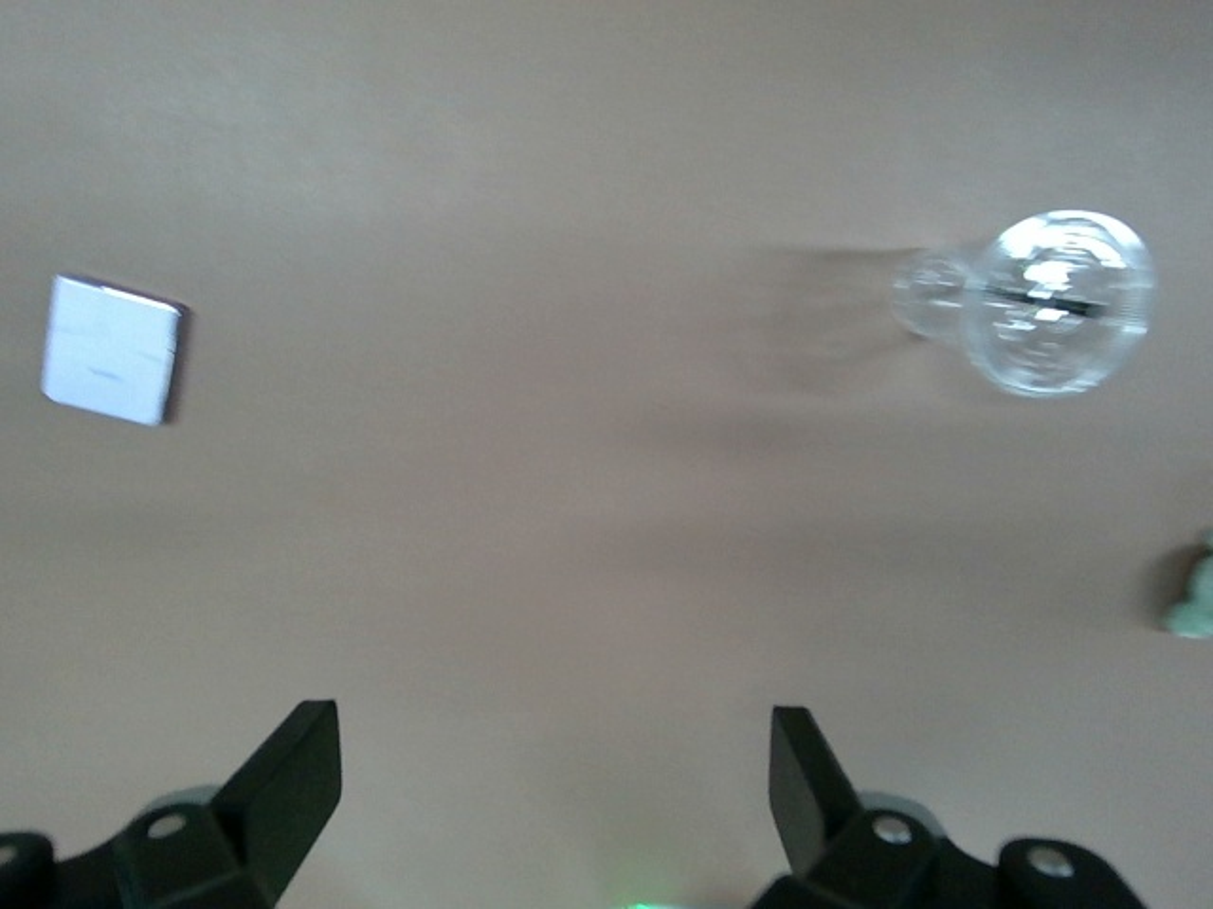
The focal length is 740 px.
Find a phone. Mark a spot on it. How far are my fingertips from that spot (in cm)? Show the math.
Where the fingertips would meet: pixel (563, 724), depth ≈ 16.4 cm
Phone: pixel (114, 351), depth ≈ 49.9 cm
Forward = object depth - fingertip depth = 49.9 - 16.4 = 33.5 cm
Right of the fingertips ≈ -33.0 cm
Down from the fingertips ≈ -13.3 cm
Total distance = √(forward² + right² + down²) = √(33.5² + (-33.0)² + (-13.3)²) = 48.9 cm
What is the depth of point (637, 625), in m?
0.581
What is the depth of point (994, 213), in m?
0.509
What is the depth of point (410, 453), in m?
0.535
